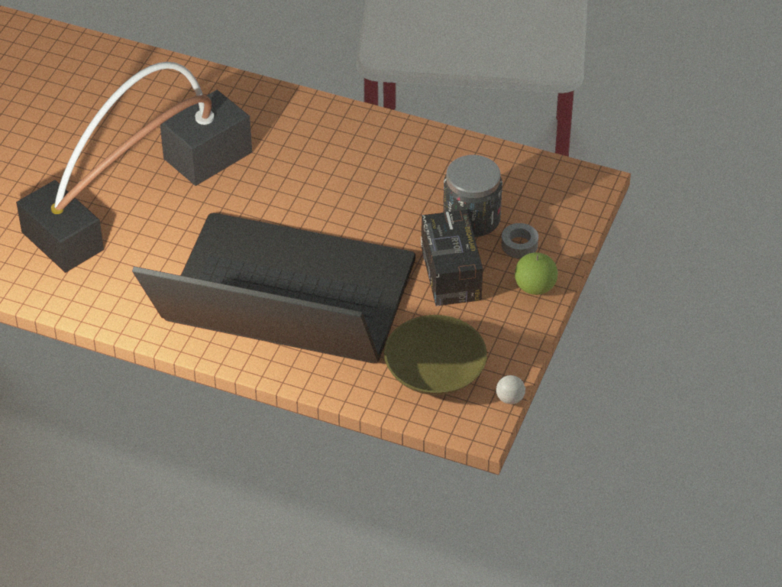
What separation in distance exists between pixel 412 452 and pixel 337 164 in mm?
971

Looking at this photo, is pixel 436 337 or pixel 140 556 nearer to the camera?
pixel 436 337

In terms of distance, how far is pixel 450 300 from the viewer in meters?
3.162

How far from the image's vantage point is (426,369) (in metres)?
3.081

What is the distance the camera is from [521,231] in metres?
3.250

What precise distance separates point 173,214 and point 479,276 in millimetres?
487

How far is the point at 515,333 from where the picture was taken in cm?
313.1

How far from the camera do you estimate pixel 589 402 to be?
4.271 m

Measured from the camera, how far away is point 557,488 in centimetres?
412.9

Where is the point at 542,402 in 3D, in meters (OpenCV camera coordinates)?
(0.294, 0.211, 4.271)

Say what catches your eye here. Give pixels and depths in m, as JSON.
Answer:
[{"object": "jar", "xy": [474, 192], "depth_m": 3.188}, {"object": "bowl", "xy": [435, 354], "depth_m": 3.100}]

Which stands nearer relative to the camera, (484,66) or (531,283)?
(531,283)

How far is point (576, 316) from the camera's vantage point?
4.421 meters

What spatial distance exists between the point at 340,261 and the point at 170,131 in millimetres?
335

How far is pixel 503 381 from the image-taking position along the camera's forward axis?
3023 mm

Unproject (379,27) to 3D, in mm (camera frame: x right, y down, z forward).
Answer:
(-22, -521, 4317)

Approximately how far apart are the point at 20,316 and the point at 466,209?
66.2cm
